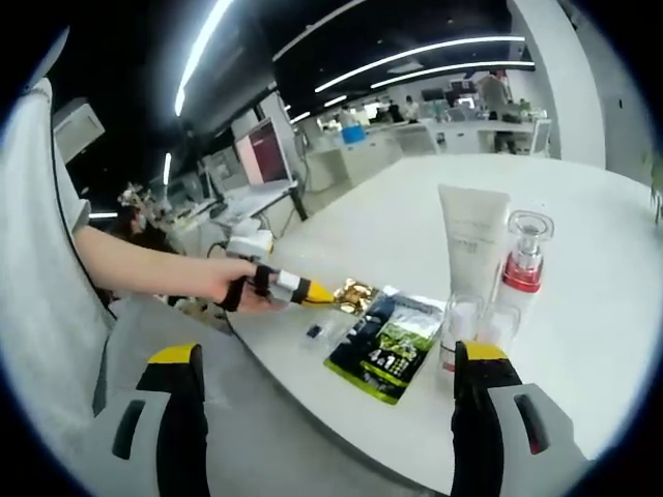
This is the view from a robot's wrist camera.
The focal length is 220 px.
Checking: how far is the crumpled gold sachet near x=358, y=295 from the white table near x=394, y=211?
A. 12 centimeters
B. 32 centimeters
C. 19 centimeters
B
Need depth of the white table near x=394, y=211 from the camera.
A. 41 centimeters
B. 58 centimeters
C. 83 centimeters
B
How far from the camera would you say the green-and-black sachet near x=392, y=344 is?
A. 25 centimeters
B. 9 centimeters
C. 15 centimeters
A
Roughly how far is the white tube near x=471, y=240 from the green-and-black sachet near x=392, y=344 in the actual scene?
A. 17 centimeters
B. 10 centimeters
A
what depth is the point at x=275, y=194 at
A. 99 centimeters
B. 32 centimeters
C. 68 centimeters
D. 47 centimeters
C
